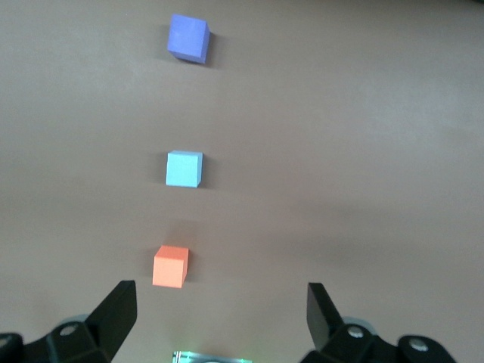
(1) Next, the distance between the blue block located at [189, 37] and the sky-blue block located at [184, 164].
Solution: Approximately 22.3 cm.
